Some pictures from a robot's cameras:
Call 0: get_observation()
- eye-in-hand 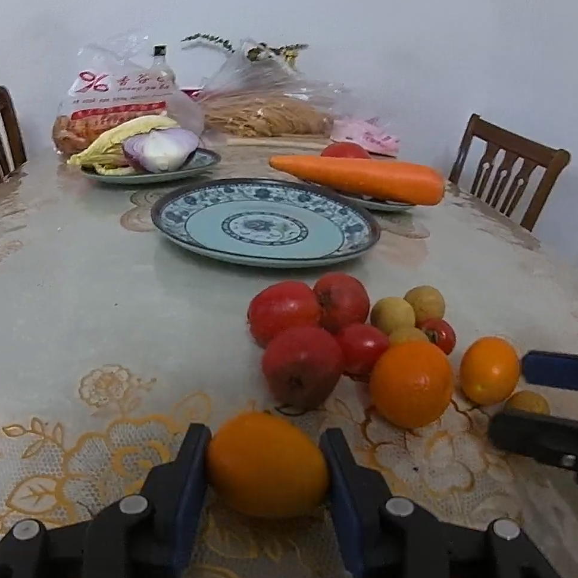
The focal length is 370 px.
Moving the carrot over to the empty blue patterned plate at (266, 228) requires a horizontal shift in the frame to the left.
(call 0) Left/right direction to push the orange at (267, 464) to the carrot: right.
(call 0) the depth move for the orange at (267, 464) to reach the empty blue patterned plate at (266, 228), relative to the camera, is farther
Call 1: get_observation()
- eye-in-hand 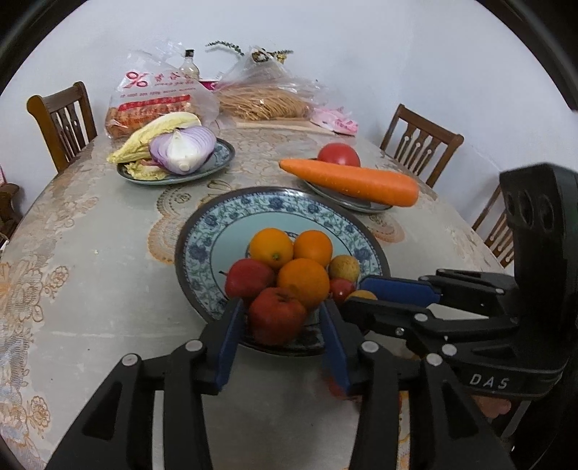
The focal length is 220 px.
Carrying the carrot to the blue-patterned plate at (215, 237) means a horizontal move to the left in the frame.
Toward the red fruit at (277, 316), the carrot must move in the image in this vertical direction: down.
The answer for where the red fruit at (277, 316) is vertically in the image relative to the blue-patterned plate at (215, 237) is down.
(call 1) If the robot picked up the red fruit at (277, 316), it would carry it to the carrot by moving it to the right in the frame.
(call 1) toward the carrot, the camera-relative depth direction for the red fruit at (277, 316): farther
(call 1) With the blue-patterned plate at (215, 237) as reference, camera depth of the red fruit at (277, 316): closer.
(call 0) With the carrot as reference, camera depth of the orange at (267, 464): closer.
